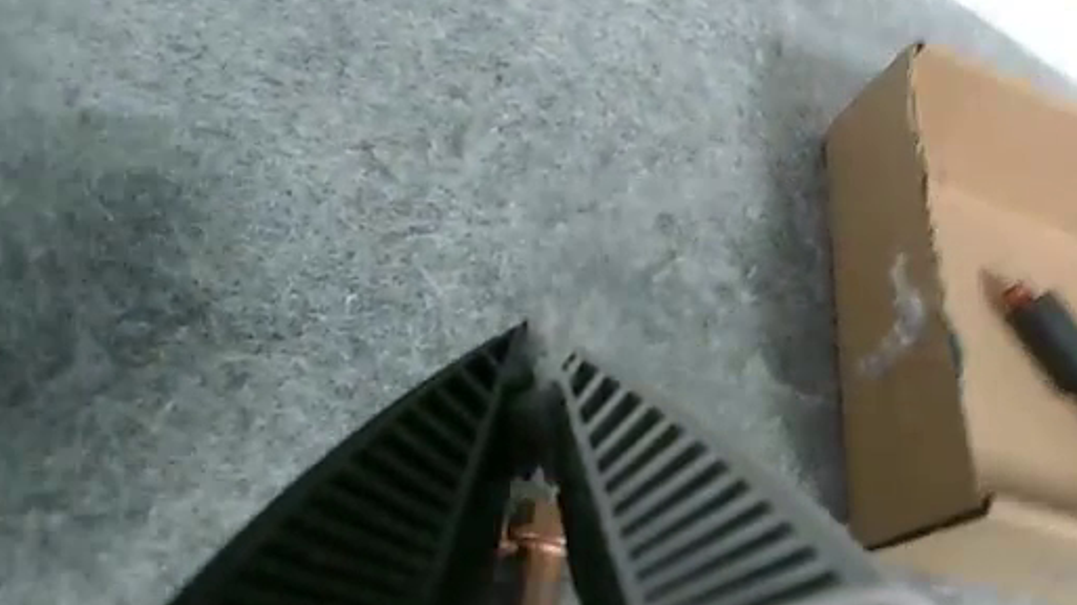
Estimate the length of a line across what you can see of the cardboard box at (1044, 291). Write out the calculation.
True size ≈ 15.2 cm
Edges: (1044, 91), (1044, 593)
Size in pixels = 593 - 91 = 502 px
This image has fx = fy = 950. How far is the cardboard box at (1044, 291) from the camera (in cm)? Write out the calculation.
Distance from the camera = focal length × true size / size in pixels = 950 × 15.2 / 502 = 28.8 cm
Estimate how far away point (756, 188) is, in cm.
30.6
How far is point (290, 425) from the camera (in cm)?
20.8
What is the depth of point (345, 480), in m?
0.10
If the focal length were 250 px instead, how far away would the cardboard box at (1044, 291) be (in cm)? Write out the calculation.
Distance from the camera = focal length × true size / size in pixels = 250 × 15.2 / 502 = 7.6 cm
